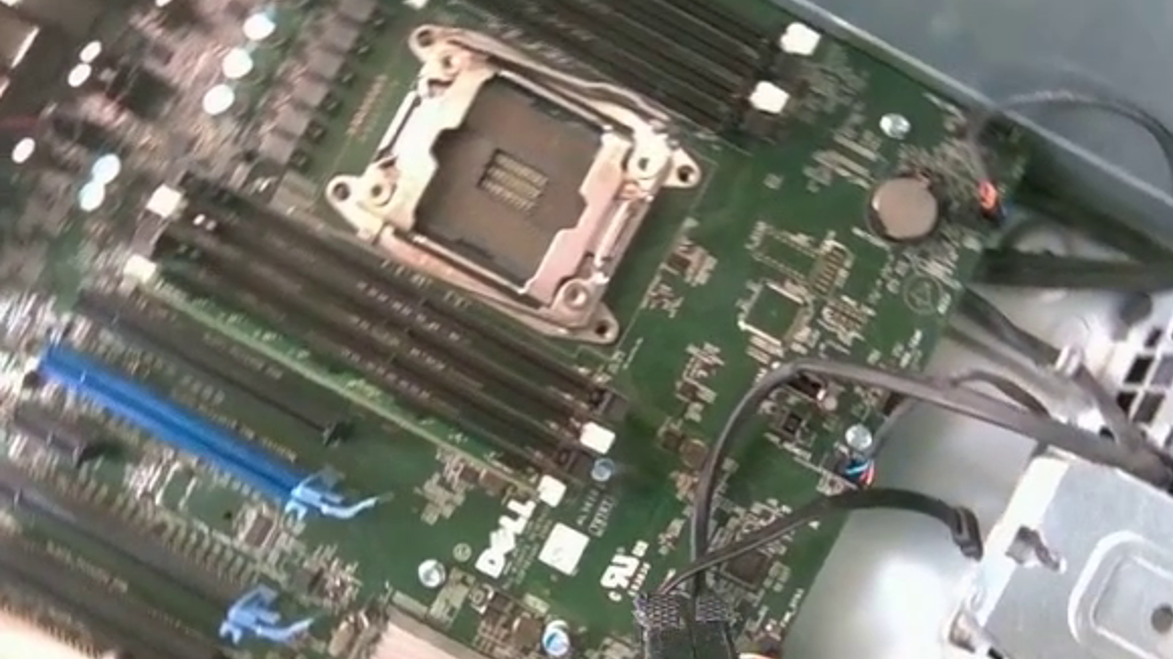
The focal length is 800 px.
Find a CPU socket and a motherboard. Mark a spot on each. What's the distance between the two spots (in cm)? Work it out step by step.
CPU socket: at (510, 186), depth ≈ 25.2 cm
Motherboard: at (425, 199), depth ≈ 25.0 cm
Difference in the image plane ≈ 2.7 cm
Depth difference = 25.2 - 25.0 = 0.2 cm
Total distance = sqrt(difference in the image plane^2 + depth difference^2) = sqrt(2.7^2 + 0.2^2) = 2.7 cm
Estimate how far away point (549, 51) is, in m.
0.254
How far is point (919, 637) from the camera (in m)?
0.265
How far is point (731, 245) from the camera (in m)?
0.255
